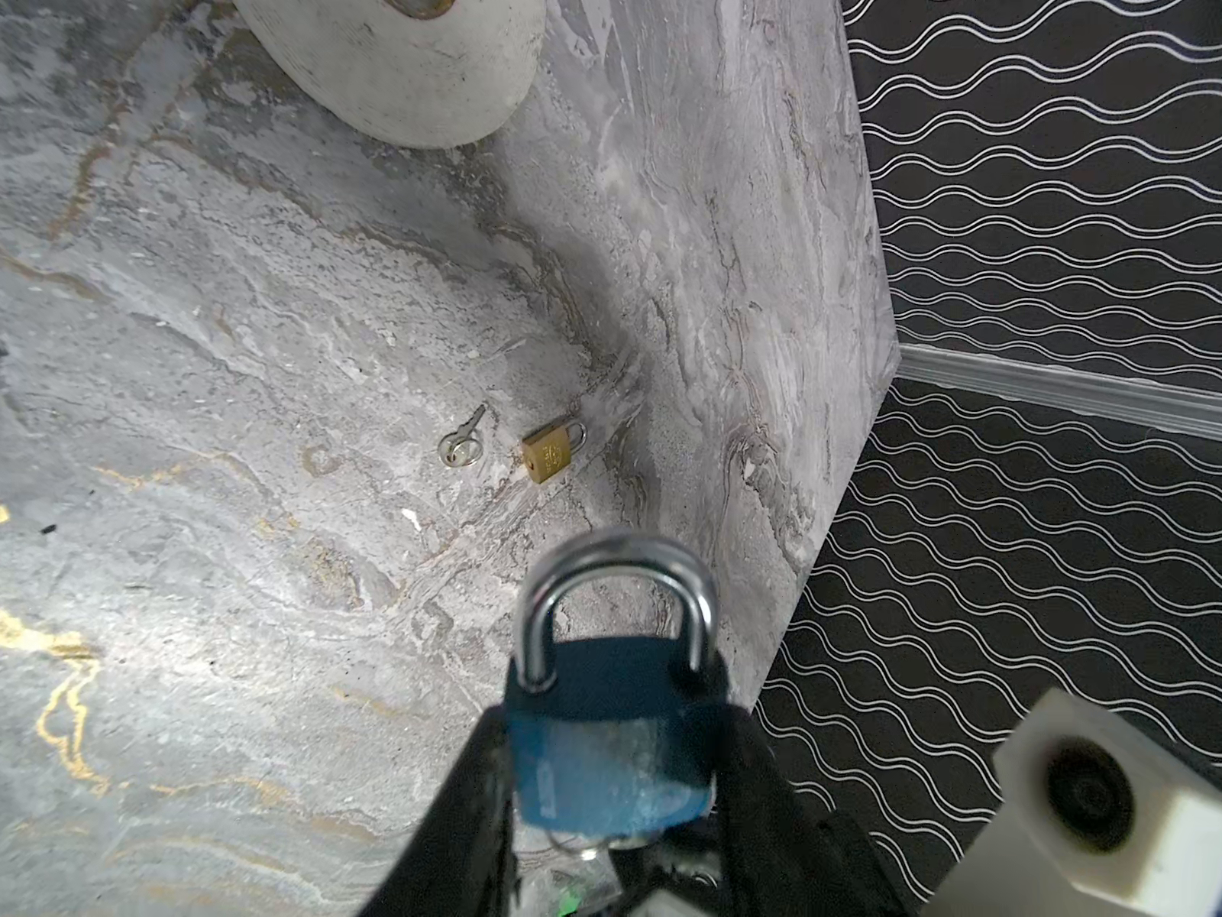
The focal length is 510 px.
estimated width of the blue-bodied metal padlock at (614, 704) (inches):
1.4
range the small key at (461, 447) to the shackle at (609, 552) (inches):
7.6
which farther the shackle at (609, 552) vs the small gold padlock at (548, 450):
small gold padlock
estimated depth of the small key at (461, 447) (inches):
10.0
